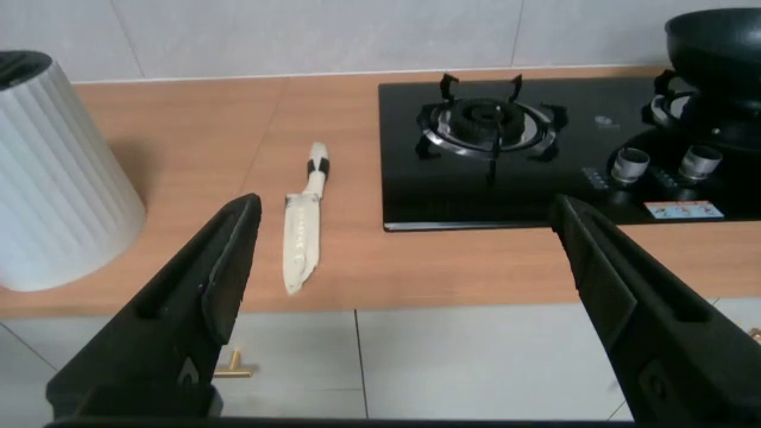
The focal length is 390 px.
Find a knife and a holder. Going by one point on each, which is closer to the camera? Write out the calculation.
Knife: at (304, 226), depth ≈ 46.9 cm
Holder: at (54, 178), depth ≈ 36.0 cm
Depths: 36.0 < 46.9
Answer: holder
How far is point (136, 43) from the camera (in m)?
0.808
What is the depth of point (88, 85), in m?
0.846
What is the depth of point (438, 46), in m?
0.841
